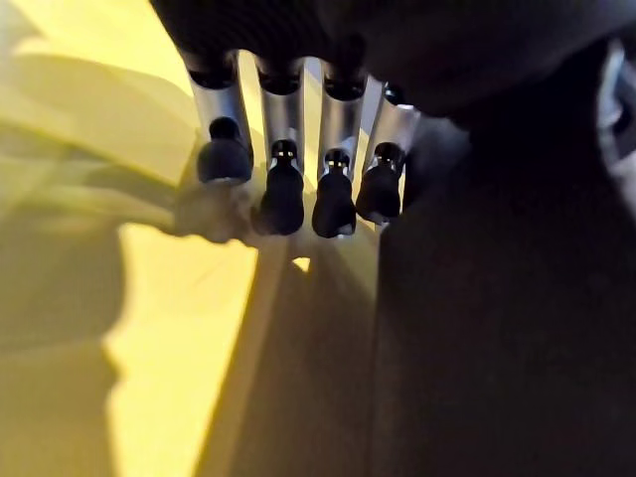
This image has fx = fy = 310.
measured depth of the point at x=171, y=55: 12 cm
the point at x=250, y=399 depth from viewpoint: 6 cm
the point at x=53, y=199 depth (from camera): 7 cm
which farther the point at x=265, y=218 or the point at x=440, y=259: The point at x=265, y=218
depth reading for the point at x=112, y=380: 6 cm
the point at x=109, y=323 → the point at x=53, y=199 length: 3 cm
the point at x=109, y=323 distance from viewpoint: 7 cm
